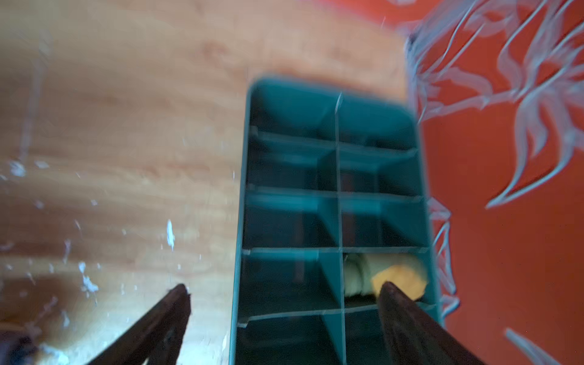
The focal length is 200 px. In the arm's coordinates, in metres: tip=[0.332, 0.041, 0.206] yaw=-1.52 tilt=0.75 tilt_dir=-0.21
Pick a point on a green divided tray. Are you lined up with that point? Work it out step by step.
Green divided tray: at (333, 194)
Spot straight below the gripper: (249, 254)
Gap right in the picture ≈ 0.098 m
Gap up in the picture ≈ 0.069 m
Picture right, in the arm's axes = (cos(yaw), sin(yaw)) = (cos(-1.52), sin(-1.52)) = (0.051, -0.999)
Picture up, in the arm's axes = (-sin(yaw), cos(yaw)) = (0.999, 0.051)
Move = gap right · picture right + gap up · picture up = 0.098 · (0.051, -0.999) + 0.069 · (0.999, 0.051) = (0.074, -0.094) m
New position = tip + move = (0.332, 0.041) + (0.074, -0.094) = (0.406, -0.053) m
Length of the move = √(0.074² + (-0.094)²) = 0.120 m
Lined up (within 0.02 m)? 0.120 ≥ 0.02, so no
